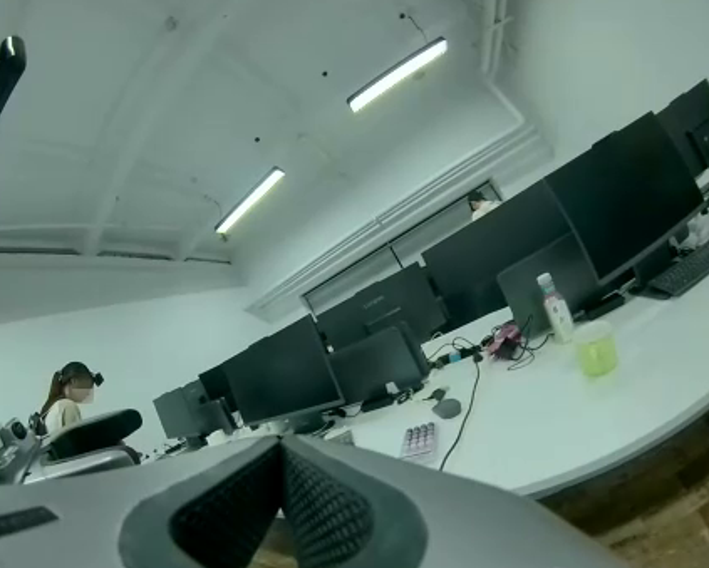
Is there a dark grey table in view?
No.

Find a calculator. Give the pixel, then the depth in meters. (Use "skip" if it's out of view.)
(421, 443), 0.5 m

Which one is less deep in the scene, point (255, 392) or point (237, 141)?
Point (255, 392).

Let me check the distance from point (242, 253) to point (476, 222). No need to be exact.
~4.3 m.

